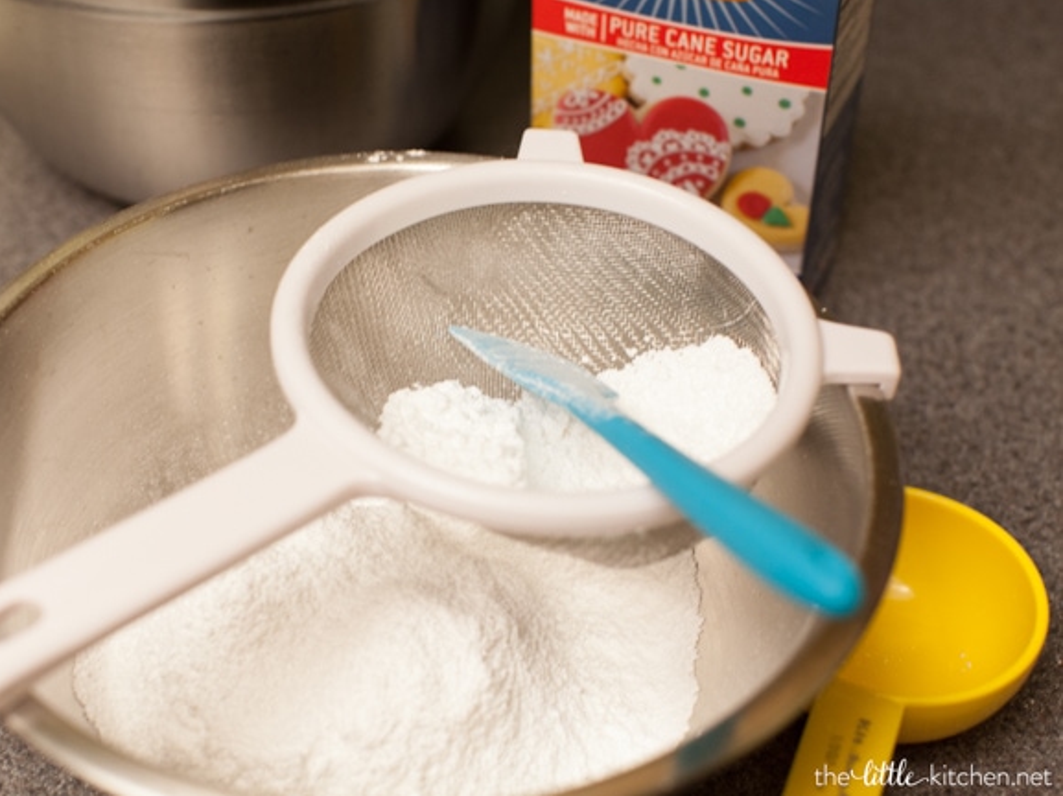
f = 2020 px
What's the distance from my viewpoint to the white sieve handle located at <124, 572>? Approximately 50.9 cm.
